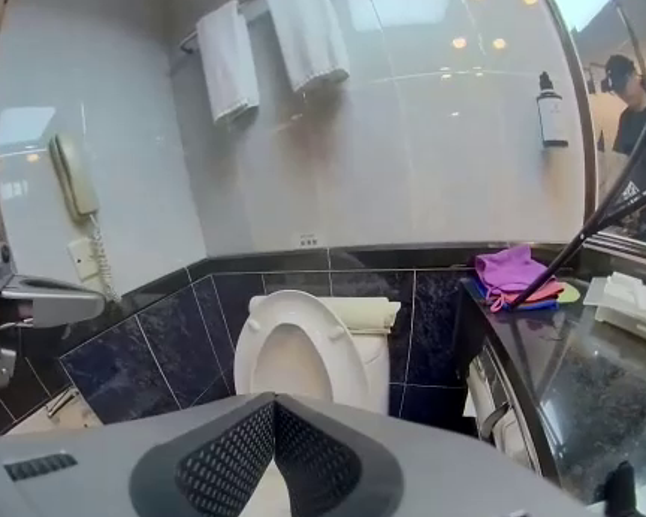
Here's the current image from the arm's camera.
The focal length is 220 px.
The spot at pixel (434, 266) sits five hundred seventy-seven millimetres from the camera.
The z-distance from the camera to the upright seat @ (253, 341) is five hundred thirty-one millimetres.
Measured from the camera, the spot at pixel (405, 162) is five hundred twenty-six millimetres away.
